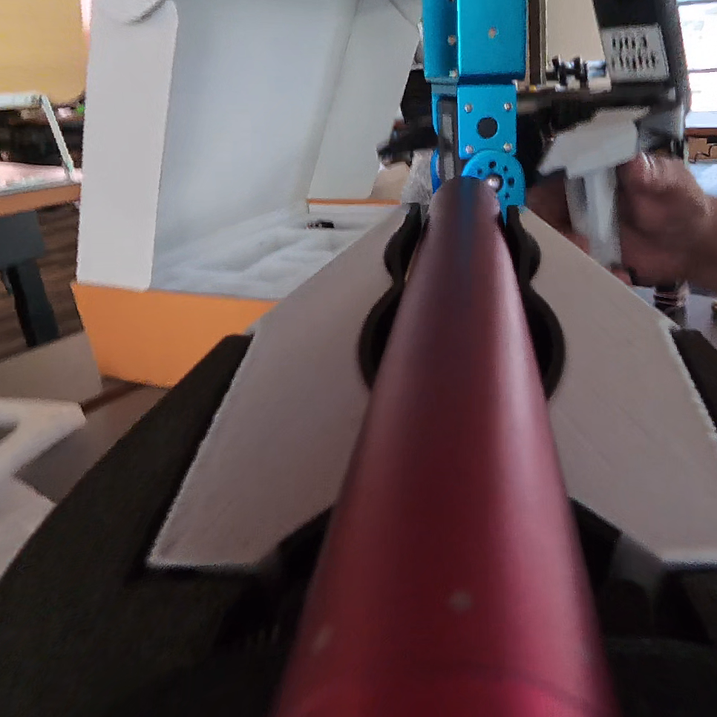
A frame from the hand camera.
(1) please estimate depth for pixel (105,169)
Roughly is fine. Don't use digits.
Solution: forty-seven centimetres
(2) depth of pixel (162,368) relative to pixel (653,67), how much more
Roughly is fine. Don't use digits.
Solution: twenty-four centimetres
(3) depth check: pixel (584,76) vs pixel (439,113), which is farther
Solution: pixel (584,76)
(4) From pixel (158,547), how far is pixel (653,67)? Roughly is fine. Don't use digits.
Solution: thirty-five centimetres
(5) Estimate the real-world distance between pixel (105,169) and pixel (584,76). Roughly is fine. Don't use digits.
Solution: four hundred twenty-nine centimetres
(6) which of pixel (158,547) and pixel (324,101) does the camera see from farther away
Solution: pixel (324,101)
